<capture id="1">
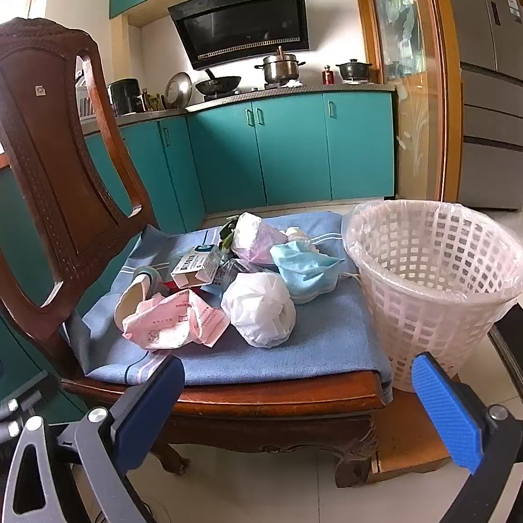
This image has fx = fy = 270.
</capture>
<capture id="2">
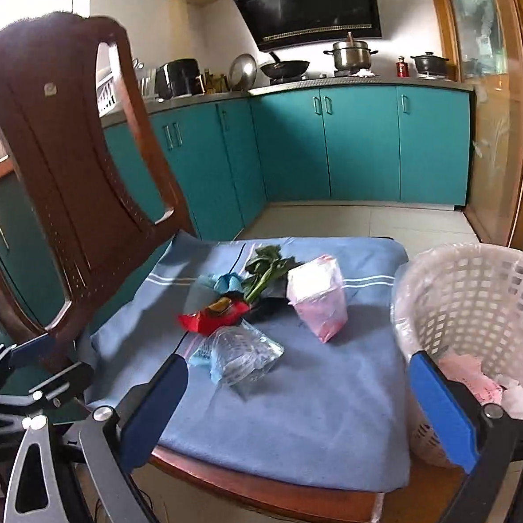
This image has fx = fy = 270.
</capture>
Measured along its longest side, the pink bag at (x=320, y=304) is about 3.3 inches.
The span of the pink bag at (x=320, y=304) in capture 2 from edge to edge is 2.2 inches.
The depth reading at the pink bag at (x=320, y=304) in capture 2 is 11.0 inches.
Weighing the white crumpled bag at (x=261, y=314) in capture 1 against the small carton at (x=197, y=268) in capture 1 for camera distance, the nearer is the white crumpled bag.
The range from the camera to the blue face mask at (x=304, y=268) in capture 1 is 12.5 inches.
